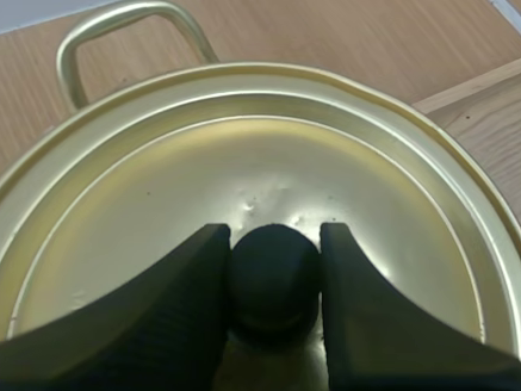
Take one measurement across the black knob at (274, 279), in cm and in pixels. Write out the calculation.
Real size ≈ 2.9 cm
Edge pixels: (274, 224), (274, 346)
Size in pixels = 346 - 224 = 122 px
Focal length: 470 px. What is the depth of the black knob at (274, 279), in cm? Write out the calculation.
Distance = focal length · real size / size in pixels = 470 · 2.9 / 122 = 11.2 cm
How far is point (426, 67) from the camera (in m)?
0.27
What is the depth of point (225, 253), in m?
0.12
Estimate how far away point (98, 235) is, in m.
0.13
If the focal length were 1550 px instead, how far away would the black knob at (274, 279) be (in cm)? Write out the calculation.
Distance = focal length · real size / size in pixels = 1550 · 2.9 / 122 = 36.8 cm
